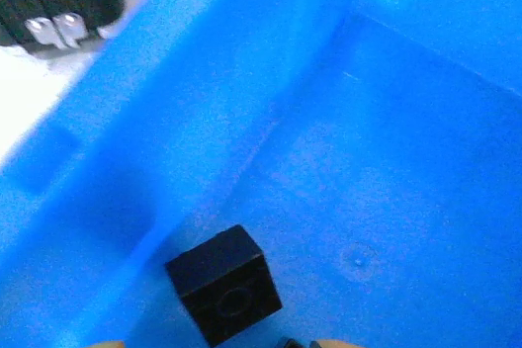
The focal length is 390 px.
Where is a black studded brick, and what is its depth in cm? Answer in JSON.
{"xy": [221, 279], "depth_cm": 13.1}
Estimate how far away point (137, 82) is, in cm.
6.7
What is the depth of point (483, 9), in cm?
15.8
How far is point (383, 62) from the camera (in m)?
0.185
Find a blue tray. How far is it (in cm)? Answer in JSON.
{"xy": [347, 118], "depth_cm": 18.0}
